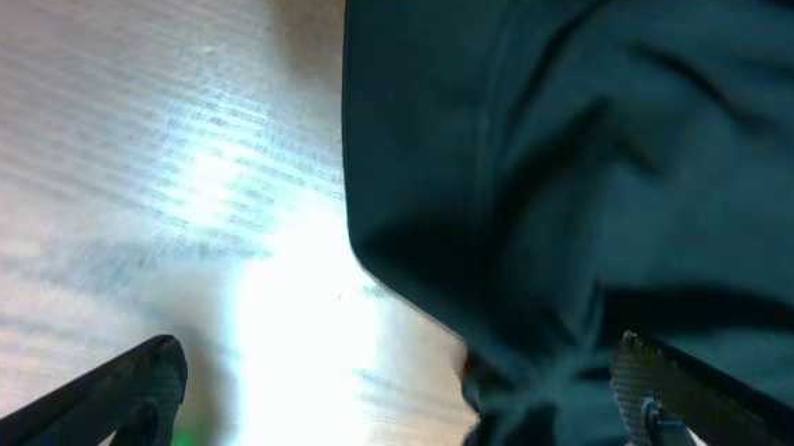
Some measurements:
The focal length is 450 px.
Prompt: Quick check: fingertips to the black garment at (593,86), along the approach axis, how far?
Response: It's 13.5 centimeters.

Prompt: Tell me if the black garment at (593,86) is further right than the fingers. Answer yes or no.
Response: yes

